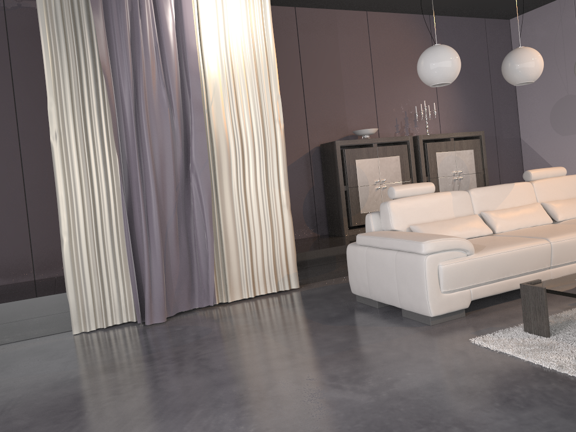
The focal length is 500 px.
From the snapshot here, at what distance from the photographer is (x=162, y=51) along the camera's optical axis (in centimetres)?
391

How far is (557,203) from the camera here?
431 cm

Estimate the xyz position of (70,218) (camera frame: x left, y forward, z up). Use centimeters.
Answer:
(163, 374, -20)

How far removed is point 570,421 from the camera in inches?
71.4

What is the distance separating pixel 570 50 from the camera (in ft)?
21.2

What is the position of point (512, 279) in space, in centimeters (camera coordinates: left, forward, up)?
(-150, 332, -59)

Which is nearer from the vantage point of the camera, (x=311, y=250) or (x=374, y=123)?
(x=311, y=250)

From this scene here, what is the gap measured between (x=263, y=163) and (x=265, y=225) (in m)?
0.54

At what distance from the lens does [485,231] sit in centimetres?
385

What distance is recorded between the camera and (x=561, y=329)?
9.03 feet

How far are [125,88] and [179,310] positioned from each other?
1781mm

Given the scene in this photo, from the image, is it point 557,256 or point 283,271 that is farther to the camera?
point 283,271

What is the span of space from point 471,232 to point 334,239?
5.99ft

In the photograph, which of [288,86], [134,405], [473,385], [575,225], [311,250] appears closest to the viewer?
[473,385]

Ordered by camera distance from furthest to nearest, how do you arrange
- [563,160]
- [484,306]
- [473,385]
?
[563,160] → [484,306] → [473,385]

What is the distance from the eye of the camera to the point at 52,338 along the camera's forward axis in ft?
12.0

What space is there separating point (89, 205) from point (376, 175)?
3.21m

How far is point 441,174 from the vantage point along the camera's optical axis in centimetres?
615

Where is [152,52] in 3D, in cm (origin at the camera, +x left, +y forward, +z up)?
(104, 385, 108)

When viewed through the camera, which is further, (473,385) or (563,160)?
(563,160)

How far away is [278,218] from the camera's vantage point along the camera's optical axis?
441 cm

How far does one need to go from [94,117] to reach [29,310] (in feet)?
4.99

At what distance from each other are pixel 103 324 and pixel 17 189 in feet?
5.64
